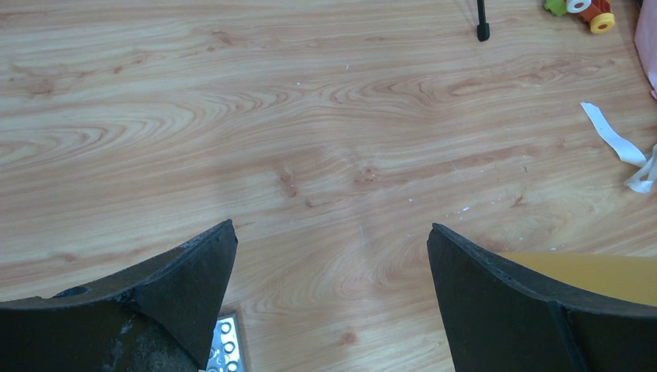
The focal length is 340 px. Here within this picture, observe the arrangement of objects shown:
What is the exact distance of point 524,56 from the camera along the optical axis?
0.464 m

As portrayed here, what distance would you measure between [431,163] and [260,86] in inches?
8.47

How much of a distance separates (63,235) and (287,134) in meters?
0.230

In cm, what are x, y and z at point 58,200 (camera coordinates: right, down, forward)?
(-25.6, 1.0, 30.7)

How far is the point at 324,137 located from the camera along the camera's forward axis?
375 mm

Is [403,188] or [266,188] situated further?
[403,188]

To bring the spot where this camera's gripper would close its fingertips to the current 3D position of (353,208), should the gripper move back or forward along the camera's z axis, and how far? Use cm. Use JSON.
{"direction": "forward", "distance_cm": 21.6}

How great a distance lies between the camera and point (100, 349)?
0.202 feet

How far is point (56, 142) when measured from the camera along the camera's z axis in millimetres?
317

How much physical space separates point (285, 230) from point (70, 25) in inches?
12.04

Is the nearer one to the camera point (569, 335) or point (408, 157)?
point (569, 335)

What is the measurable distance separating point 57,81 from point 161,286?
1.184 ft

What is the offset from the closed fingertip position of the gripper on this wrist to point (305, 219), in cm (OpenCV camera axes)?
(-2.9, 1.4, 20.2)

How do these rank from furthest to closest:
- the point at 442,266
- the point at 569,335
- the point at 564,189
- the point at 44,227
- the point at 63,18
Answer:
the point at 564,189, the point at 63,18, the point at 44,227, the point at 442,266, the point at 569,335

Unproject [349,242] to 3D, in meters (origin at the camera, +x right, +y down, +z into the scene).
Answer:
(0.016, 0.056, 0.357)

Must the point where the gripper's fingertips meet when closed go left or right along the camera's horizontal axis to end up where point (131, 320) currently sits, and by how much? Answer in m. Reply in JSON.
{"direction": "left", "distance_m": 0.042}

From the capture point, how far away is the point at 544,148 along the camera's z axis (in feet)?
1.435

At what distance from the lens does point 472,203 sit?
0.397 meters

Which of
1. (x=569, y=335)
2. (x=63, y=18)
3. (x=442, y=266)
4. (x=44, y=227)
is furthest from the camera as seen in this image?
(x=63, y=18)

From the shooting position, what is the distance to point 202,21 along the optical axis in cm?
37.3

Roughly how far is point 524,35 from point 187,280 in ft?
1.795

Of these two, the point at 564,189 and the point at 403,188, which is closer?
the point at 403,188

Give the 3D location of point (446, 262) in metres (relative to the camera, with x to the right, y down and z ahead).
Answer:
(0.041, 0.027, 0.123)

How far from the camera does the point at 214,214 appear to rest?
1.095 feet

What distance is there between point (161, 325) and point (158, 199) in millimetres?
275

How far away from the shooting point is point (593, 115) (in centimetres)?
46.8

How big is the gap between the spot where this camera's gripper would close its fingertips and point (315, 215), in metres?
0.207
